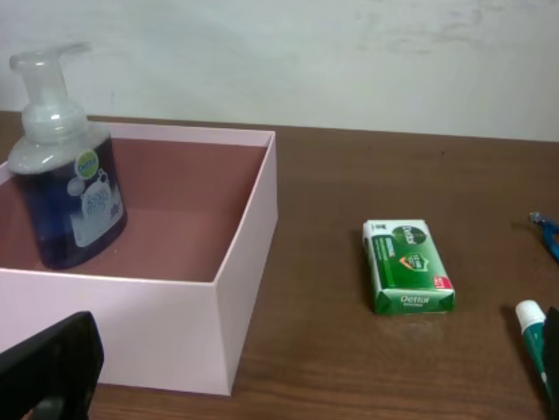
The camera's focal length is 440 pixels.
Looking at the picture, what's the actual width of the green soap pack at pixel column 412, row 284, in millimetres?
About 53 mm, judging by the image.
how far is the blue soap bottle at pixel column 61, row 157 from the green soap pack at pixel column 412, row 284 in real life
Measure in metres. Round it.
Around 0.27 m, point to point.
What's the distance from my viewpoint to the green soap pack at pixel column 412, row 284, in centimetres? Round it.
Its depth is about 31 cm.
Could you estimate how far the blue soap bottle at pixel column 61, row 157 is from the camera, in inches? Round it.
It's roughly 13 in from the lens.
